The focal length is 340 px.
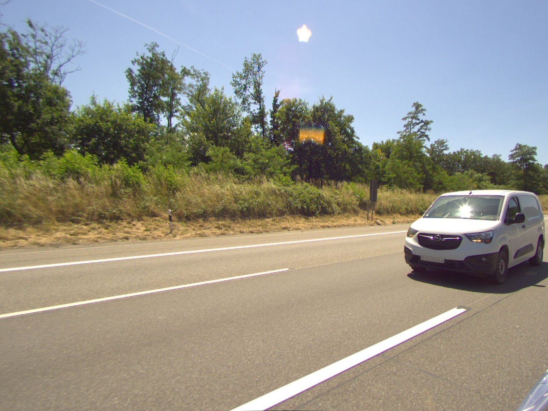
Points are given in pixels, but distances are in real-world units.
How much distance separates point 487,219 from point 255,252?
586cm

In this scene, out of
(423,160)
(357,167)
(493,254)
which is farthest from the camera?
(423,160)

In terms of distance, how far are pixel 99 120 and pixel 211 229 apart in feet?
46.1

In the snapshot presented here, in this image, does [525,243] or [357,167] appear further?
[357,167]

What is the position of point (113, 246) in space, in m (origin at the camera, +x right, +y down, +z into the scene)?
(-5.28, 1.31, 11.44)

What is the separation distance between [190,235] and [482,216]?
10875mm

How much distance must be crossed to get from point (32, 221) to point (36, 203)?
789 mm

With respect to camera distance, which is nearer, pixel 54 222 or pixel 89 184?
pixel 54 222

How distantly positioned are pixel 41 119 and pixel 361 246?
22377mm

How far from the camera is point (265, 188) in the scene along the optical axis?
20.5 metres

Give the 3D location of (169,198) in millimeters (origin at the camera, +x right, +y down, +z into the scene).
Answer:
(-5106, -330, 16888)

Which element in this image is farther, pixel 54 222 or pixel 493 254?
pixel 54 222

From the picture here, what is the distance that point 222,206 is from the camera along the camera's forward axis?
1757 centimetres

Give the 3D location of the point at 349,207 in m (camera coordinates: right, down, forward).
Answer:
(5.48, 0.16, 24.36)

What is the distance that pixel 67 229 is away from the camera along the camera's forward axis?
41.8 ft

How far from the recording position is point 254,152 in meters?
30.7

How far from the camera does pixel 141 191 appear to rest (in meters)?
15.9

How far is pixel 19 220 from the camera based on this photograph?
12432mm

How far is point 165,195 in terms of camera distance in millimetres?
16783

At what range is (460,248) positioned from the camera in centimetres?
632

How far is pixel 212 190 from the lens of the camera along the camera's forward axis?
731 inches

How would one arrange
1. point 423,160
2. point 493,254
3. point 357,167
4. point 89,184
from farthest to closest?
point 423,160, point 357,167, point 89,184, point 493,254

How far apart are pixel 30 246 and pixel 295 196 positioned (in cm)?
1405
